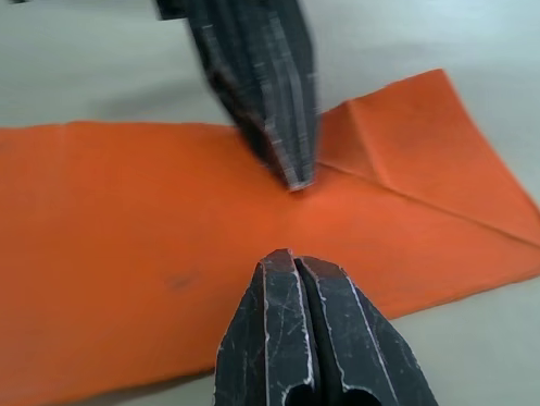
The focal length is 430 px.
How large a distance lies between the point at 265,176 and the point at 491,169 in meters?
0.068

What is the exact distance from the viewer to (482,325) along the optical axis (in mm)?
102

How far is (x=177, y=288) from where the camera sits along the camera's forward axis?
0.101 metres

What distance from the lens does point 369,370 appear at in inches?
2.34

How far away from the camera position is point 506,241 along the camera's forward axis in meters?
0.112

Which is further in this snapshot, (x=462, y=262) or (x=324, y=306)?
(x=462, y=262)

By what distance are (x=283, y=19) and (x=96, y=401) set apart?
10.4 cm

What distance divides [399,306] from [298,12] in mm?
82

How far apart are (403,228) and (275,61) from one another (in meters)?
0.056

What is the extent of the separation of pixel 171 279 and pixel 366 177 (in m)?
0.066

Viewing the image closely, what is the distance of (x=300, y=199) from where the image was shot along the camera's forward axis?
12.5cm

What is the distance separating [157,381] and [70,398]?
1.8 centimetres

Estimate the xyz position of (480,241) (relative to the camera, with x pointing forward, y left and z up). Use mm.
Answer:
(111, -55, -10)

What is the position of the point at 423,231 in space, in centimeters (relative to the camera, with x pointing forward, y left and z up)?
(11.4, -4.1, -0.8)

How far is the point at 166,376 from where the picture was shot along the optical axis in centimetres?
8.9

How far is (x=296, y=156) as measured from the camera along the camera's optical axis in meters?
0.116

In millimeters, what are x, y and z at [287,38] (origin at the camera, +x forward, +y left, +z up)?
(116, -5, 44)

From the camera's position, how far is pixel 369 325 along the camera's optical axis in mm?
67

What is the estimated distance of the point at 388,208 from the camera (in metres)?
0.121

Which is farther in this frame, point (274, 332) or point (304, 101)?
point (304, 101)

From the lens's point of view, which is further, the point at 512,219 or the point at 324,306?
the point at 512,219
